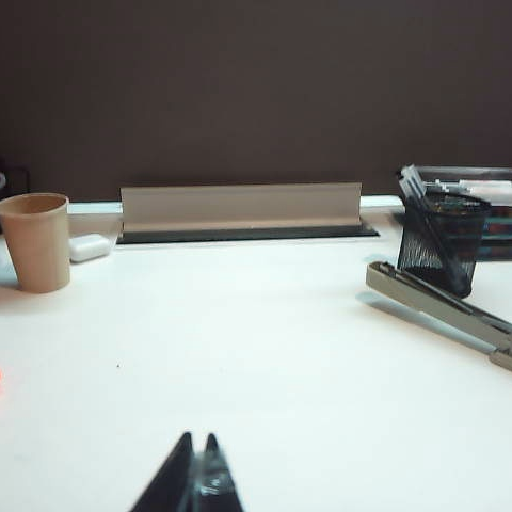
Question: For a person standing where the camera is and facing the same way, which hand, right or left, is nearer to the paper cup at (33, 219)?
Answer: left

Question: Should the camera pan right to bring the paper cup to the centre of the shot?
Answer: no

